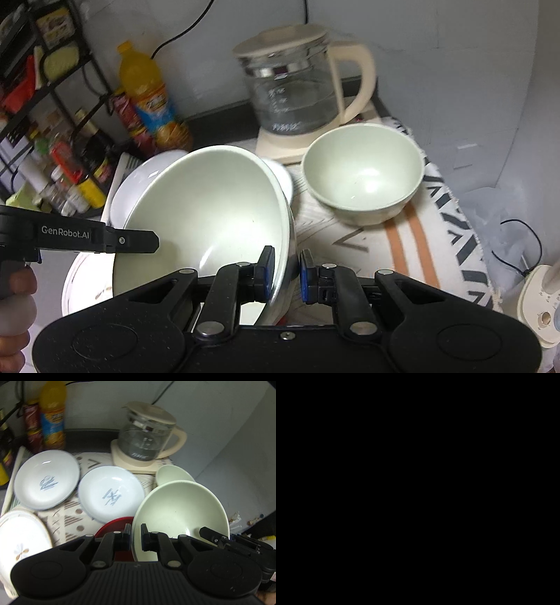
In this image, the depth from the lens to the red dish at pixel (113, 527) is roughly 9.4 in.
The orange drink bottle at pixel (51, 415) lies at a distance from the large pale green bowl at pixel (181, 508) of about 15.4 in.
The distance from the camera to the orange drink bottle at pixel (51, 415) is 9.5 in.
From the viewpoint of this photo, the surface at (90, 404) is 13.1 in away.
